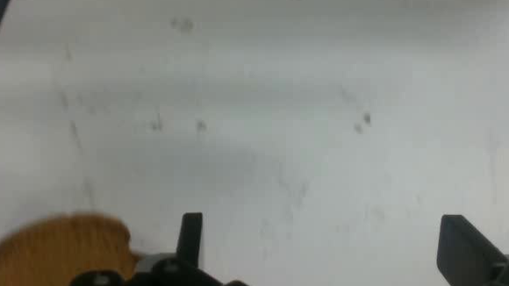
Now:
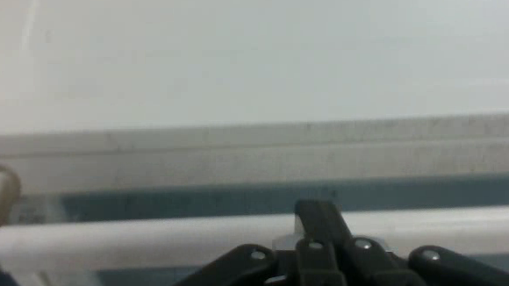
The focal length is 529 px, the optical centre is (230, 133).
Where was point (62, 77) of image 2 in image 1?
out of view
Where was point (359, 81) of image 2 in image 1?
out of view
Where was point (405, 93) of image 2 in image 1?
out of view
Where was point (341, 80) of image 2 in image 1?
out of view
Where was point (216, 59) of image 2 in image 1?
out of view
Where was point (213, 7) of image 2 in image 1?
out of view
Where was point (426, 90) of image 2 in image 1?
out of view
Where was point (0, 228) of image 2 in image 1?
out of view
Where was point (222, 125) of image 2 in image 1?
out of view
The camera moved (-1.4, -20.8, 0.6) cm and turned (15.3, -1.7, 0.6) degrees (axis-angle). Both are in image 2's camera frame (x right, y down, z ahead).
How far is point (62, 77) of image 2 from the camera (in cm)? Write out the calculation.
Same point in image 1: out of view, so can't triangulate
Depth ≈ 27.2 cm
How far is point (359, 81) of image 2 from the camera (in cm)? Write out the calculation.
Same point in image 1: out of view, so can't triangulate
Depth ≈ 26.0 cm
